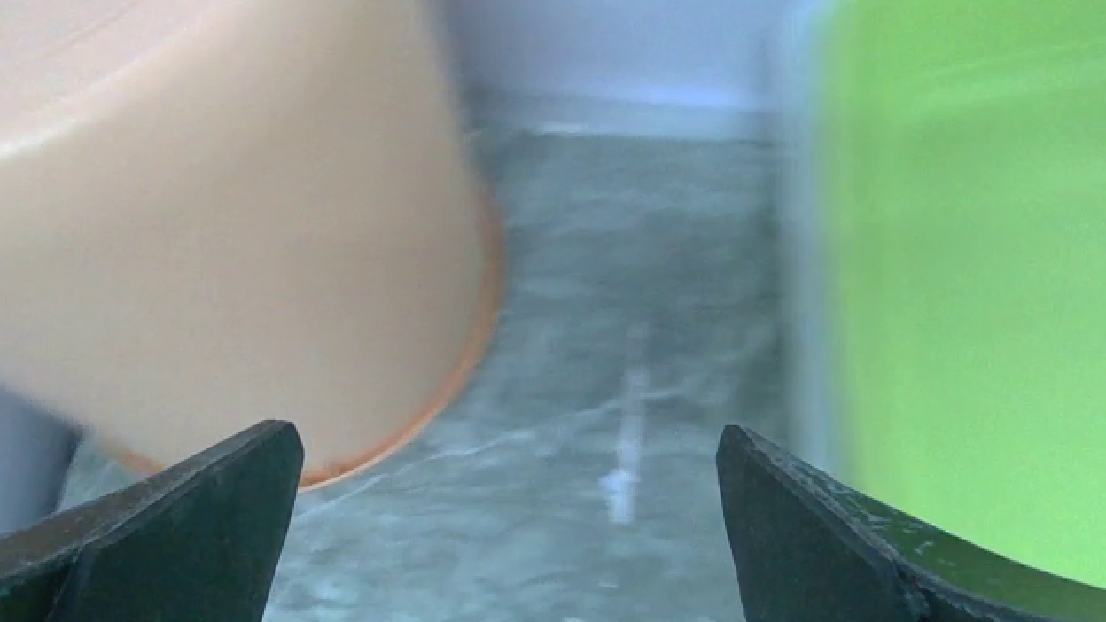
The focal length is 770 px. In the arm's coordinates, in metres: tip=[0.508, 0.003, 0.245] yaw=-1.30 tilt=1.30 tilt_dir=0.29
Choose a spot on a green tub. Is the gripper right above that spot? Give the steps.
Green tub: at (1053, 163)
Spot straight below the gripper: (549, 583)
Offset right in the image ≈ 0.228 m
Offset up in the image ≈ 0.171 m
Image right, in the arm's axes = (cos(yaw), sin(yaw)) = (cos(-1.30), sin(-1.30)) = (0.267, -0.964)
Image up, in the arm's axes = (-sin(yaw), cos(yaw)) = (0.964, 0.267)
Move = offset right × image right + offset up × image up = 0.228 × (0.267, -0.964) + 0.171 × (0.964, 0.267) = (0.226, -0.174) m
New position = tip + move = (0.508, 0.003) + (0.226, -0.174) = (0.734, -0.171) m
Length of the move = √(0.226² + (-0.174)²) = 0.285 m
Lined up (within 0.02 m)? 0.285 ≥ 0.02, so no
